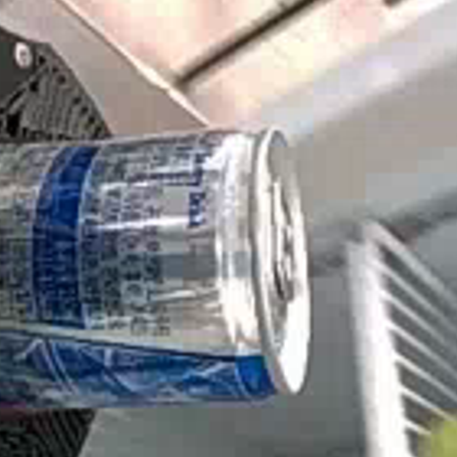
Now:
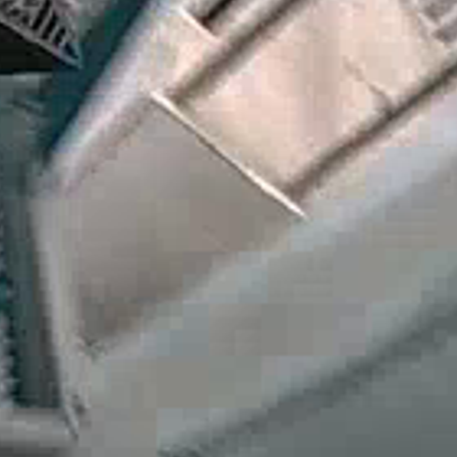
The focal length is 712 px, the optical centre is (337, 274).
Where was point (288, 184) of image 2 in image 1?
[178, 75]
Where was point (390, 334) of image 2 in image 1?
hidden
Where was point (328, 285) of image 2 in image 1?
hidden
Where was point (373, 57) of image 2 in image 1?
out of view
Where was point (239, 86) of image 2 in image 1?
out of view
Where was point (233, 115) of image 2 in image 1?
out of view
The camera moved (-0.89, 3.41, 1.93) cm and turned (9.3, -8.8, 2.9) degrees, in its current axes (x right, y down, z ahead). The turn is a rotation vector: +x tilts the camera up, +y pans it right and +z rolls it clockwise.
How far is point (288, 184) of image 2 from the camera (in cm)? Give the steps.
In image 1: (178, 75)
Lens distortion: small
Corrected for the turn = (178, 75) rotated by (-9.3, 8.8, -2.9) degrees = (287, 203)
Shift in y = 203 - 184 = 19 px
Pixels from centre = 203 - 274 = -71 px
Depth = (focal length * move down - pixels from centre * move ahead) / shift = (712 * 3.41 - (-71) * 1.93) / 19 = (2427.92 - (-137.03)) / 19 = 2564.95 / 19 = 135.0 cm
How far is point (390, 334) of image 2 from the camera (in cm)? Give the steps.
In image 1: hidden, so can't triangulate
Depth ~ 39.7 cm
